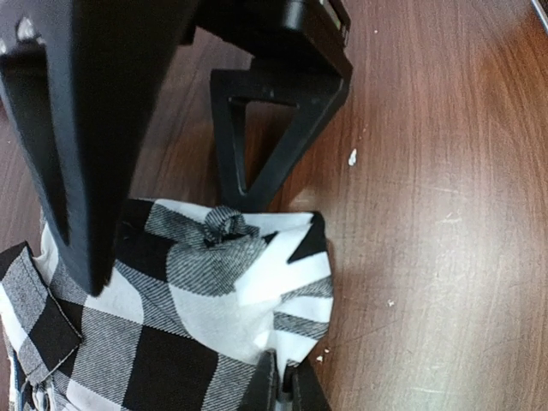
[request] How far is the spot at <378, 269> from the spot at <282, 41> (centimetres)?
[reply] Roughly 10.8 centimeters
[request] What distance separates the spot at <399, 73> from the camera (centimetres)?
[reply] Roughly 15.6 centimeters
[request] From the camera, how far is the spot at <292, 280> (centimetres)?
[reply] Roughly 12.1 centimeters
[request] Give the depth of the spot at <378, 269> relative to the camera. Report lengths in centimetres.
[reply] Roughly 13.3 centimeters
